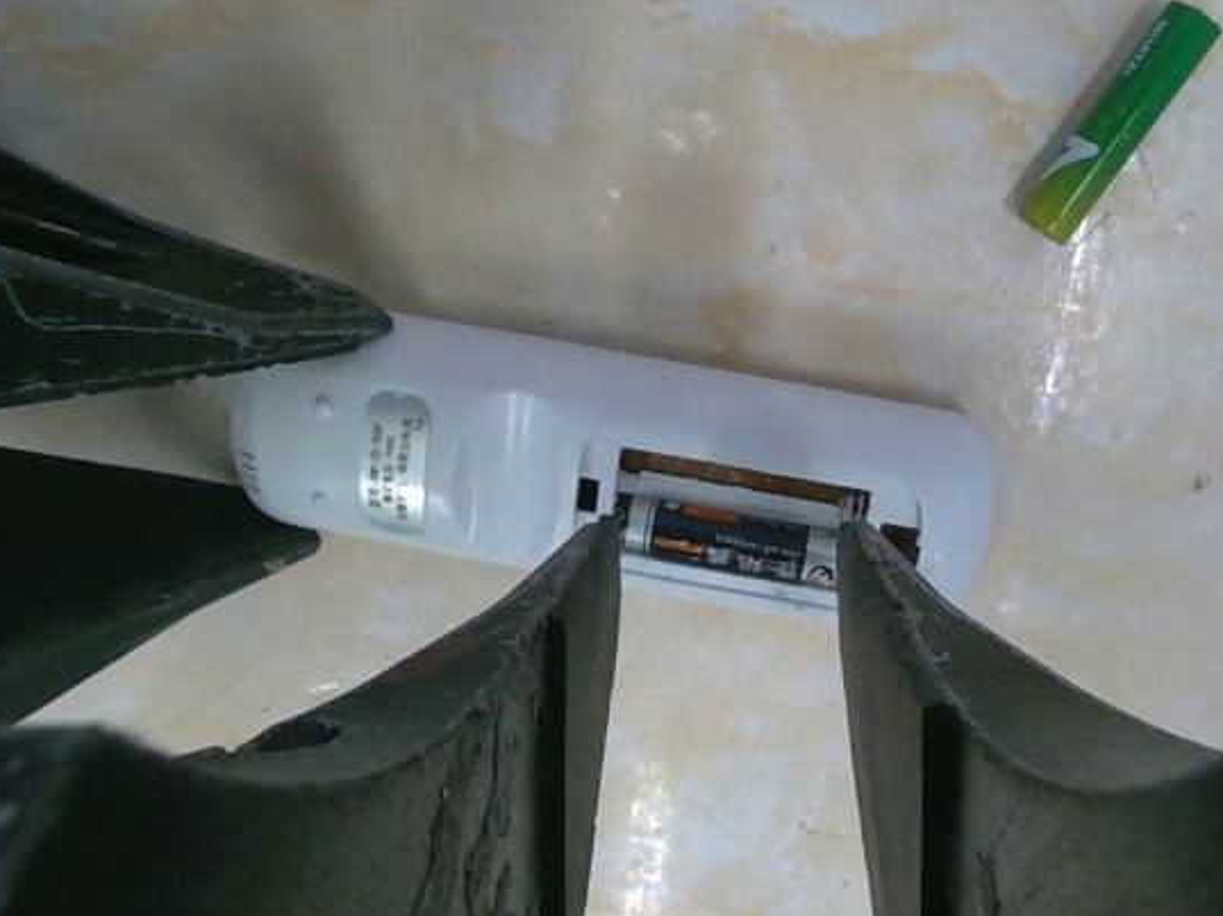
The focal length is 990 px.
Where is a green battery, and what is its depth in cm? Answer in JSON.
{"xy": [1171, 51], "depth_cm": 16.1}
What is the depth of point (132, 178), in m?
0.184
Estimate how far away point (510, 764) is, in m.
0.076
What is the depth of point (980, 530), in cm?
18.0
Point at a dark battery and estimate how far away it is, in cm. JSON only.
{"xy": [701, 535], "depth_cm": 17.6}
